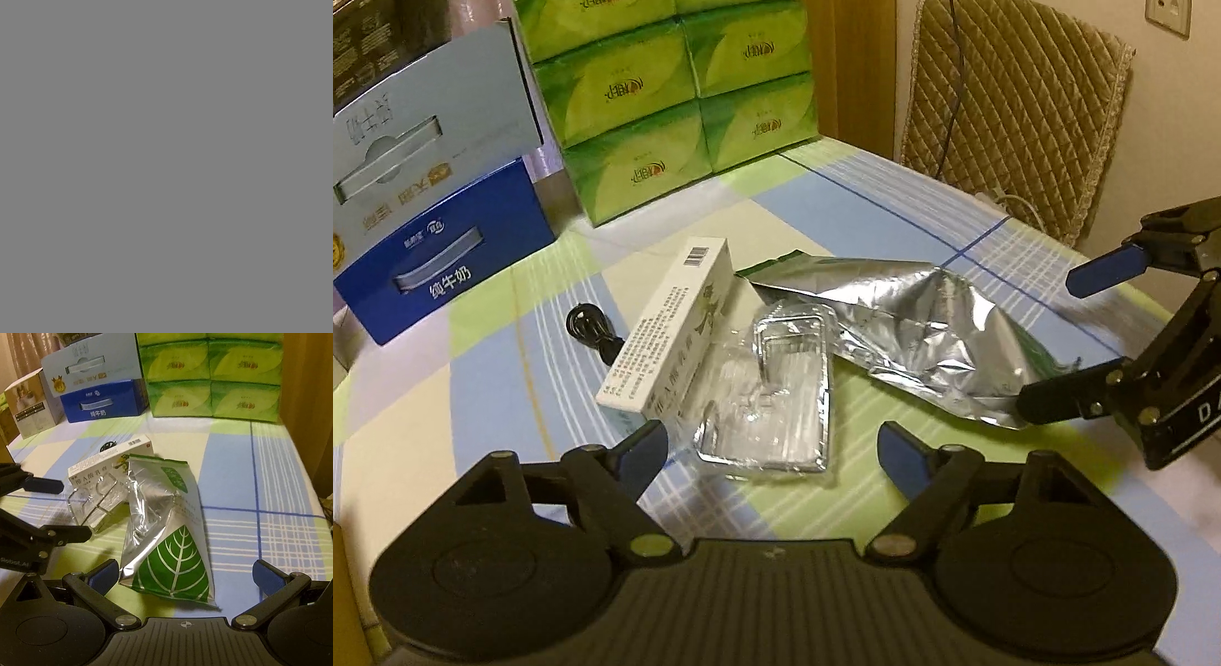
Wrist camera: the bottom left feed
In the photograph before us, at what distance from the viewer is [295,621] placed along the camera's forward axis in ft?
0.15

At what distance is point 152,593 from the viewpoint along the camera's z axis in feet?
0.48

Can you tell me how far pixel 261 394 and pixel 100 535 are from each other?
35.4 centimetres

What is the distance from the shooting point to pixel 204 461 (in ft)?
0.96

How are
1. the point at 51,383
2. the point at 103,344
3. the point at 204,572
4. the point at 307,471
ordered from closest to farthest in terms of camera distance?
the point at 204,572 < the point at 103,344 < the point at 51,383 < the point at 307,471

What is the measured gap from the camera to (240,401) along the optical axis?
1.117 feet

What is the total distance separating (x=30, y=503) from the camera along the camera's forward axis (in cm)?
29.9

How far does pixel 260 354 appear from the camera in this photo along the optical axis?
10.22 inches

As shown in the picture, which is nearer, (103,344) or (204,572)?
(204,572)

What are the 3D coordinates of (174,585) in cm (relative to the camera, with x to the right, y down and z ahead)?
(0.6, 6.7, 15.1)

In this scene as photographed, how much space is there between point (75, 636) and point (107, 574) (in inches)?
2.65

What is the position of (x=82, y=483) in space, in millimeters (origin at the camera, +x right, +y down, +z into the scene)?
(-118, -24, 271)

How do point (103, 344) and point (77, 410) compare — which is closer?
point (103, 344)

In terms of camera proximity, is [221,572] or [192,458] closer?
[221,572]

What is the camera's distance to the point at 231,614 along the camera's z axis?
148 millimetres

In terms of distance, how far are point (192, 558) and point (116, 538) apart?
9.8 centimetres

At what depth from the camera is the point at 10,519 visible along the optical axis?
12.9cm

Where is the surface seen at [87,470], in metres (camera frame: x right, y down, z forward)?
(-0.108, -0.040, 0.263)

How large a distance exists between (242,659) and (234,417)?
40.7 cm

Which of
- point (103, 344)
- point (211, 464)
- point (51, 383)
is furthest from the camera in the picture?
point (51, 383)

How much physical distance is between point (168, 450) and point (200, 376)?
16.3 cm

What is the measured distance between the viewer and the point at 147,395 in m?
0.45

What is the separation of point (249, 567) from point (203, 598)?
5.7 centimetres
